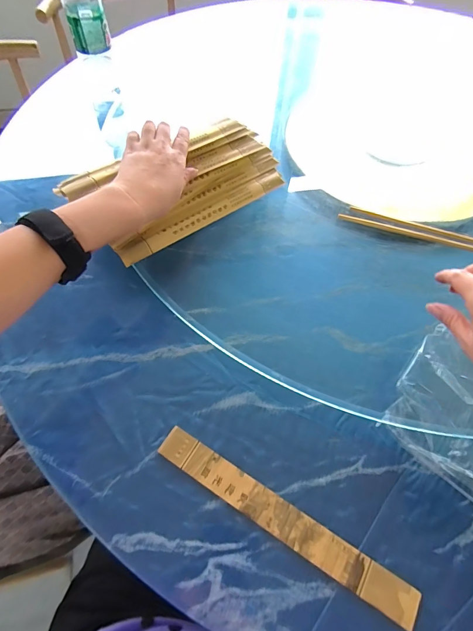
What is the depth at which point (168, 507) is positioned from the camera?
1.115 feet

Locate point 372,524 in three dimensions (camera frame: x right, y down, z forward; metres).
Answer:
(0.129, 0.199, 0.339)

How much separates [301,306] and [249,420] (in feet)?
0.516

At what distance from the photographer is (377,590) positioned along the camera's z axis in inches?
12.15

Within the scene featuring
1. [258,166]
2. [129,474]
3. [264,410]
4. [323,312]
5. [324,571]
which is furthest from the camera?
[258,166]

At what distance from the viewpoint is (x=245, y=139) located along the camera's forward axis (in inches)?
19.74

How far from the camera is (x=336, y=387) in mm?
399

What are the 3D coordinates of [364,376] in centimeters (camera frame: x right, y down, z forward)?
(14.6, 7.0, 40.7)

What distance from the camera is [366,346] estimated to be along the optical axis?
0.426 m

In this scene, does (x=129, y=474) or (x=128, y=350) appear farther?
(x=128, y=350)

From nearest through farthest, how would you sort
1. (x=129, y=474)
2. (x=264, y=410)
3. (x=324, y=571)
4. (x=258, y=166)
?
1. (x=324, y=571)
2. (x=129, y=474)
3. (x=264, y=410)
4. (x=258, y=166)

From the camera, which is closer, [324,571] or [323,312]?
[324,571]

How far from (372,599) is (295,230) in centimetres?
40.9

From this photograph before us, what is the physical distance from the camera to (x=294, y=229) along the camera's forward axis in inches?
19.53

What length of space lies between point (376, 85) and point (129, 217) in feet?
5.633

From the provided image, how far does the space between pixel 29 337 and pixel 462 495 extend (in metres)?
0.492

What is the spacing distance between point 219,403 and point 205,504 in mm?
99

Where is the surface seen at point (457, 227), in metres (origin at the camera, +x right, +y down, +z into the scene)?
(0.308, -0.122, 0.498)

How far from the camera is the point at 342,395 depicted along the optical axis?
39.3cm

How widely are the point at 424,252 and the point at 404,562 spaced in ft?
1.184

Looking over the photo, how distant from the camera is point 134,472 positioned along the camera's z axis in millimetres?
353

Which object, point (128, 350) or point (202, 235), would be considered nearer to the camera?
point (128, 350)

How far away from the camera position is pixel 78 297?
17.52 inches
